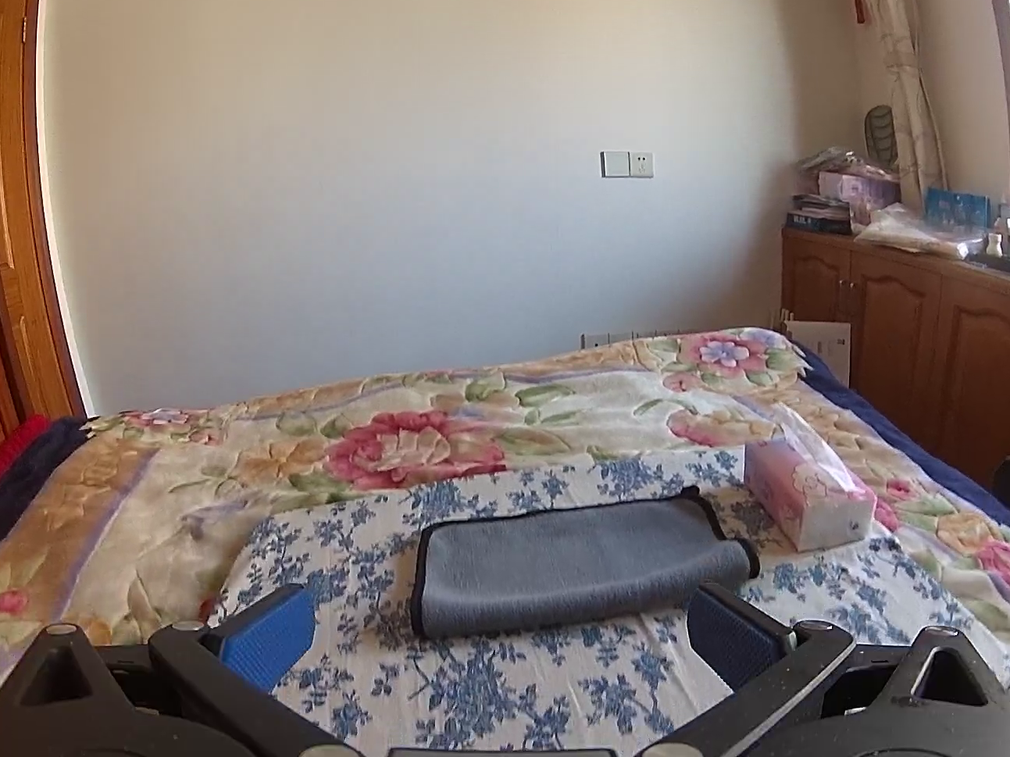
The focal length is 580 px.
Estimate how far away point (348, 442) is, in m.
0.87
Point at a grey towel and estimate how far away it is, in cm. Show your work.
Position in the image: (562, 567)
Edge pixels: (414, 585), (748, 543)
Size in pixels = √((748 − 414)² + (585 − 543)²) = 337 px
True size ≈ 28.8 cm
Depth = focal length × true size / size in pixels = 580 × 28.8 / 337 = 49.6 cm
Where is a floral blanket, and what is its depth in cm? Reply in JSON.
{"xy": [128, 542], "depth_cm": 60.5}
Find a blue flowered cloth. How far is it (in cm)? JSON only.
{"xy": [618, 683], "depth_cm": 38.7}
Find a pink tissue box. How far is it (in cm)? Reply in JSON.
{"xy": [813, 511], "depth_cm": 48.7}
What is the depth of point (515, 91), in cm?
149.0
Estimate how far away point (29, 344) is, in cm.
131.2
